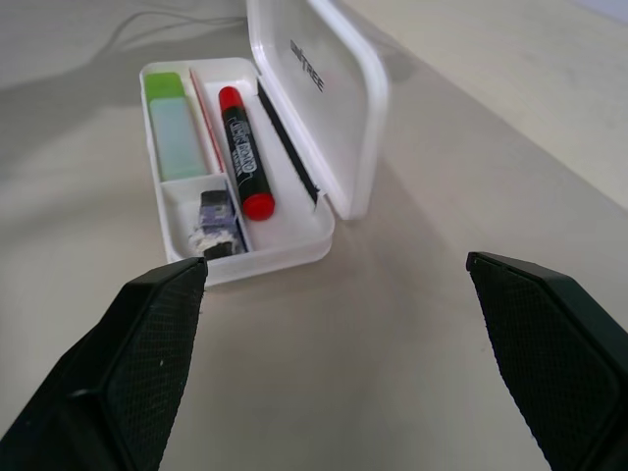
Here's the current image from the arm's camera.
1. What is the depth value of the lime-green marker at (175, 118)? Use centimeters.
25.8 centimeters
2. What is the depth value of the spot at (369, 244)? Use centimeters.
22.2 centimeters
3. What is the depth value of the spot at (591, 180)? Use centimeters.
29.0 centimeters
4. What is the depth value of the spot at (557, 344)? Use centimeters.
6.7 centimeters
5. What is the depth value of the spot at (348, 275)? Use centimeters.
20.7 centimeters
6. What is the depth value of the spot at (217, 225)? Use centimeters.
20.3 centimeters
